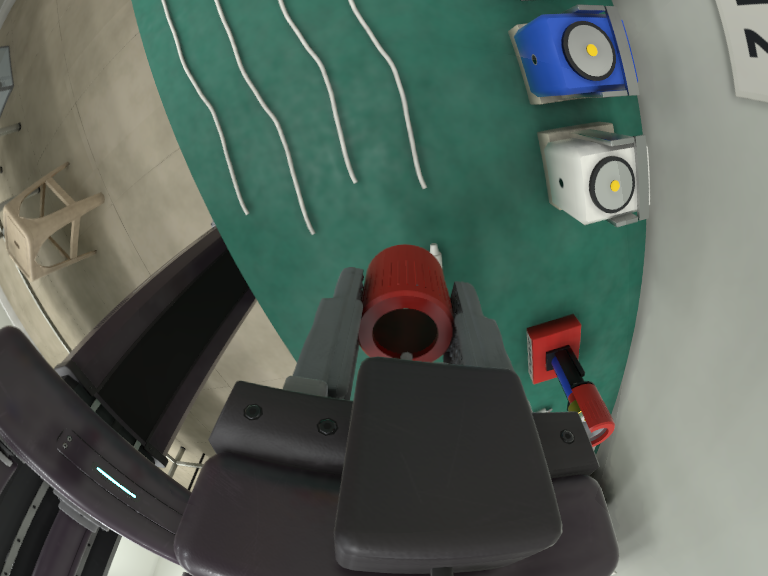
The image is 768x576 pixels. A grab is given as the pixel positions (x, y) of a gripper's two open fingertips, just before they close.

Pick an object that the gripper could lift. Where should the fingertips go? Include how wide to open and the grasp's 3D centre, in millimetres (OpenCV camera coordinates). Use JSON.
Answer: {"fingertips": [[561, 0], [587, 112]], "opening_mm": 85, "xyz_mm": [132, -159, 142]}

